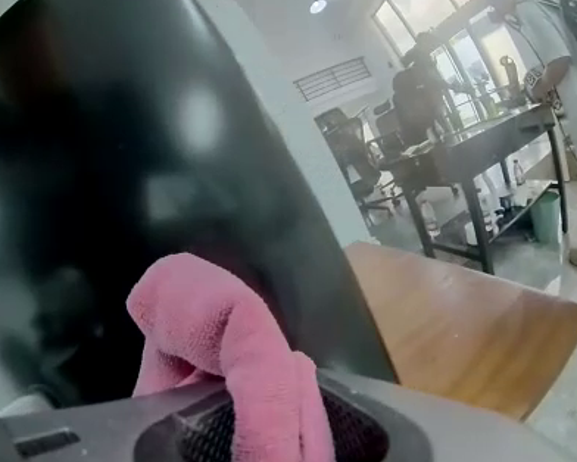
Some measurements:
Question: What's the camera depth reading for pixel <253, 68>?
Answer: 34.1 in

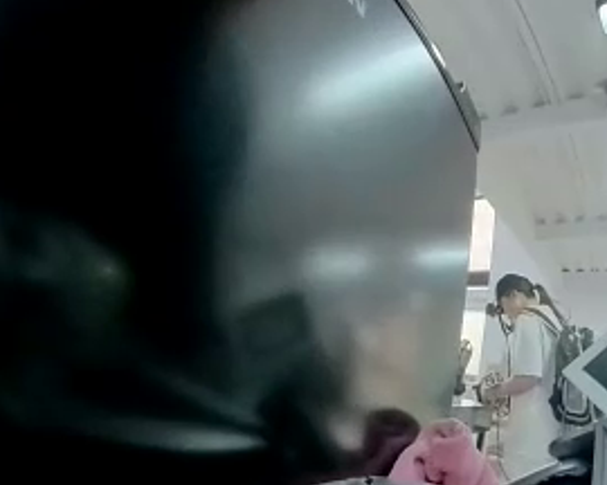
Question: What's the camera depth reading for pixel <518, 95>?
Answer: 80.8 in

